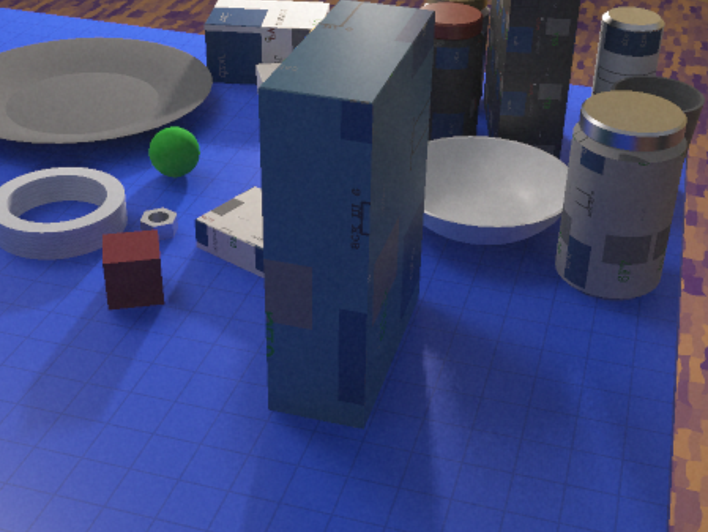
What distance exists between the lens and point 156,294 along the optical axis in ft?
2.464

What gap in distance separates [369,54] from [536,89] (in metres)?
0.336

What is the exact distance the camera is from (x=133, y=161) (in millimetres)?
936

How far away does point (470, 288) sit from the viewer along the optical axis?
30.68 inches

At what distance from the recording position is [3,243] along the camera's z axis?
2.653 ft

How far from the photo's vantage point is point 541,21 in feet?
2.792

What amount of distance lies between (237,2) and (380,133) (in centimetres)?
60.0

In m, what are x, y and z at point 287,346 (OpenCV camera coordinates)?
(-0.039, 0.048, 0.631)

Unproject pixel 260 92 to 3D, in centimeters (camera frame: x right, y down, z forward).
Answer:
(-4.8, -9.0, 54.5)

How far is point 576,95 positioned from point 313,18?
28.3 centimetres

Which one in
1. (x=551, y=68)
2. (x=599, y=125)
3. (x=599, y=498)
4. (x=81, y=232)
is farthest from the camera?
(x=551, y=68)

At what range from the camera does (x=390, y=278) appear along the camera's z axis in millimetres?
650

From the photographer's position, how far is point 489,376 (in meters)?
0.694

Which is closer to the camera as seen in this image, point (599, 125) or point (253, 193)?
point (599, 125)

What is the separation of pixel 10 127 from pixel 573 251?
1.745ft

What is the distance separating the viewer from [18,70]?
3.516 ft

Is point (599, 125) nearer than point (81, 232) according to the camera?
Yes

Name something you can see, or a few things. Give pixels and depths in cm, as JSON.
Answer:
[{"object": "bowl", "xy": [491, 190], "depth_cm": 89.1}, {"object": "plate", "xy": [78, 90], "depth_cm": 105.1}, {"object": "box", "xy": [256, 35], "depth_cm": 105.1}]
